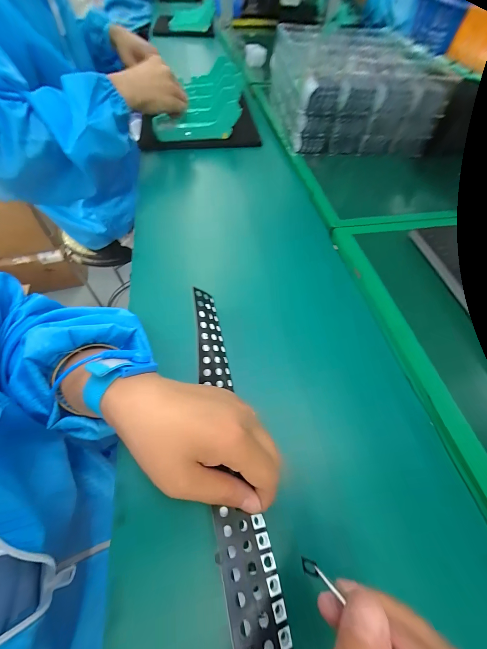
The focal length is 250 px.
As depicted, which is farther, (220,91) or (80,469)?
(220,91)

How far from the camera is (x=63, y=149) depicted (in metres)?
0.363

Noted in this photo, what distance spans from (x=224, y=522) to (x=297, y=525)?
1.572 ft

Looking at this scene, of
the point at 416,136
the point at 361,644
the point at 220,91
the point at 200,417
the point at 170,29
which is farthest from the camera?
the point at 170,29

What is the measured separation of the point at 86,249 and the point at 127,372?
716 millimetres

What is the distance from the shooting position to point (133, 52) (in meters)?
0.525

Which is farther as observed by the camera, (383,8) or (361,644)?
(383,8)

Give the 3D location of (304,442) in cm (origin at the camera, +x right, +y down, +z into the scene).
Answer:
(15.3, 29.4, 63.1)

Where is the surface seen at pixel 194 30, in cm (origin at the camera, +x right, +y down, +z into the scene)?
(-19.7, -118.4, 101.7)

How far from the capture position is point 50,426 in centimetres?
20.1

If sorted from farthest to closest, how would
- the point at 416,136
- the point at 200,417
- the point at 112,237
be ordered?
the point at 112,237, the point at 416,136, the point at 200,417

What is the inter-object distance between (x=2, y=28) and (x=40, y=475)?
0.603 meters

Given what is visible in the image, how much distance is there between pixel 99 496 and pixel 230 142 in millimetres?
638

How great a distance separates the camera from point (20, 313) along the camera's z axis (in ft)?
0.833

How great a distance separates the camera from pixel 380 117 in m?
0.443

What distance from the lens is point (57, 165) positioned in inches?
14.80

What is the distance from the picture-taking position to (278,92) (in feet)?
1.784

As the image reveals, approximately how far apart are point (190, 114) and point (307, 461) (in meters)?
0.827

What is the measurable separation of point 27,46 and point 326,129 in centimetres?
48.7

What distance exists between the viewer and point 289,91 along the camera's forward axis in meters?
0.496

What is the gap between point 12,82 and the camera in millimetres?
342

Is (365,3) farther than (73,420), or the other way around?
(365,3)

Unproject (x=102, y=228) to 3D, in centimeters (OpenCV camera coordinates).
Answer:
(-35.1, -23.9, 63.0)
